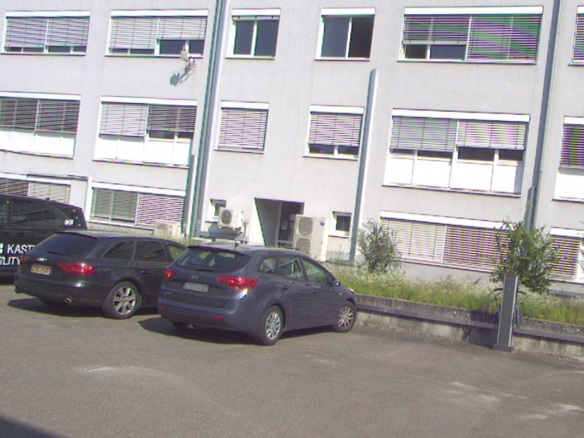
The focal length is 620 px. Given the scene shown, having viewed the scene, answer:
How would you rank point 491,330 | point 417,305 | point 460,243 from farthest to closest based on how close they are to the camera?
point 460,243
point 417,305
point 491,330

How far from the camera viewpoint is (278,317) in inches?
393

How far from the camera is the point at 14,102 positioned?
28.6 m

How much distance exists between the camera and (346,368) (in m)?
8.41

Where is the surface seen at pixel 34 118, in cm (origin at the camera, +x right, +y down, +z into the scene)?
(-1065, -401, 2949)

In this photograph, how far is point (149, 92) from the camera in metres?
24.1

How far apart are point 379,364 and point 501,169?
1067 cm

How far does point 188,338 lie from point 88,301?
1978 millimetres

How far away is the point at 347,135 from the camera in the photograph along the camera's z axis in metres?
20.2

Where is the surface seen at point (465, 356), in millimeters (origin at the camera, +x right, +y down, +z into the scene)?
(3047, 2316, 10536)

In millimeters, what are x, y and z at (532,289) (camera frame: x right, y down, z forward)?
(6044, 1690, 14954)

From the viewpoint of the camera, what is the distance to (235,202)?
865 inches

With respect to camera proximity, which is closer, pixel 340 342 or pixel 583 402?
pixel 583 402

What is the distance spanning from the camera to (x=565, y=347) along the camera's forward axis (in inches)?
448

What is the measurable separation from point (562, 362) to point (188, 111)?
1877cm

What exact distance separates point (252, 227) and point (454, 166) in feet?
23.4

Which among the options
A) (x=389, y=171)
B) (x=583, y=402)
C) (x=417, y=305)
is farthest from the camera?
(x=389, y=171)

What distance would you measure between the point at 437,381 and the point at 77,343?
4.65 meters

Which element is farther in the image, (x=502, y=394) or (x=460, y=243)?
(x=460, y=243)

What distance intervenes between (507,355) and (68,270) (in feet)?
25.1

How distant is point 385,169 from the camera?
63.8 ft

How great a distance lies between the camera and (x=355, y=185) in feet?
65.2

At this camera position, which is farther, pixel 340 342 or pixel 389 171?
pixel 389 171
